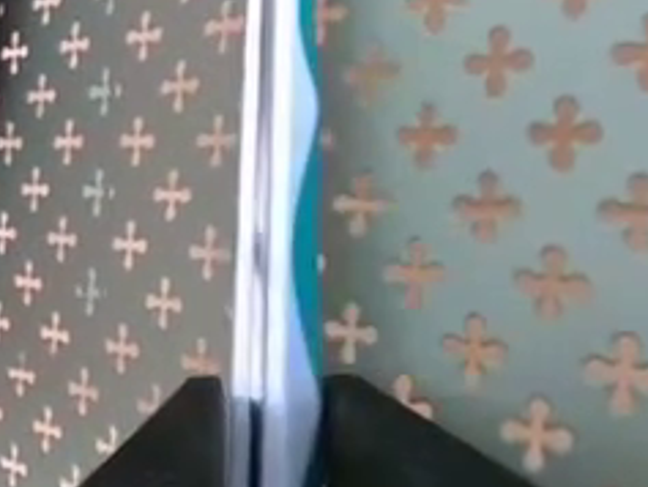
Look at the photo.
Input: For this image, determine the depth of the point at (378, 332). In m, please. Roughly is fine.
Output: It's about 0.11 m away.
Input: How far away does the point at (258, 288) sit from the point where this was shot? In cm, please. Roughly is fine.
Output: I'd say 11 cm.
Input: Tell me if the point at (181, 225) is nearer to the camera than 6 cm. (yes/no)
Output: no
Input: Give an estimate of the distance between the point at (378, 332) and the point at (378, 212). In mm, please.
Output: Around 14 mm, point to point.
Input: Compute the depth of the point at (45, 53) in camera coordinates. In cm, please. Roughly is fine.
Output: Close to 15 cm.
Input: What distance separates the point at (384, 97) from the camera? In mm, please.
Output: It's about 110 mm away.
